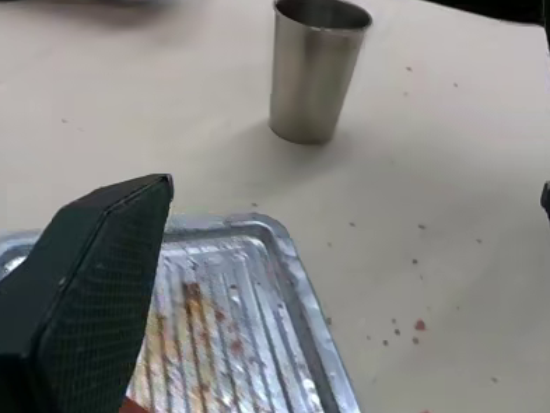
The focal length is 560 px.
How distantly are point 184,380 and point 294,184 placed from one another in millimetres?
146

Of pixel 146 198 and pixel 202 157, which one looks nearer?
pixel 146 198

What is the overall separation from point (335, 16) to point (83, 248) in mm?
314

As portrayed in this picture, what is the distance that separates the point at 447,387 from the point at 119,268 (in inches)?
7.65

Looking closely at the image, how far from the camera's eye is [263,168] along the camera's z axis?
0.340 meters

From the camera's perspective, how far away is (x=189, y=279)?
0.842 ft

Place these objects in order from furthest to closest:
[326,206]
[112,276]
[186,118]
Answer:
[186,118], [326,206], [112,276]

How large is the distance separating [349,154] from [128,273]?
0.969 feet

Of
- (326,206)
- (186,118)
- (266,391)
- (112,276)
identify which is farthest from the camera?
(186,118)

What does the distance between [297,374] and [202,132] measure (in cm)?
18.7

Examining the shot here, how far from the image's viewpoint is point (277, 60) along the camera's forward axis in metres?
0.340

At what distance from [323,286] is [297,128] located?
12.8 cm

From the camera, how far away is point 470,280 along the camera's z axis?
0.935 ft

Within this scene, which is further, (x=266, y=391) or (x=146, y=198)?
(x=266, y=391)

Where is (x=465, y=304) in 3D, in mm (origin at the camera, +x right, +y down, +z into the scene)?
(94, 49, 272)

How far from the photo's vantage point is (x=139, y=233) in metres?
0.087

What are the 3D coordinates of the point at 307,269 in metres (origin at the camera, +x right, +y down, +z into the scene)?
(0.016, 0.031, 0.277)

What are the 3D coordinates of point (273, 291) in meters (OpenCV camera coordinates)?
(-0.001, 0.039, 0.258)

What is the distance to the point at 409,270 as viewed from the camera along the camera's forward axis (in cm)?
28.6

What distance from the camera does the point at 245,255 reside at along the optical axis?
0.272 metres

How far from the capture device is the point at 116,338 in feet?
0.256

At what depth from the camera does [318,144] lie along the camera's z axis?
37.0 centimetres
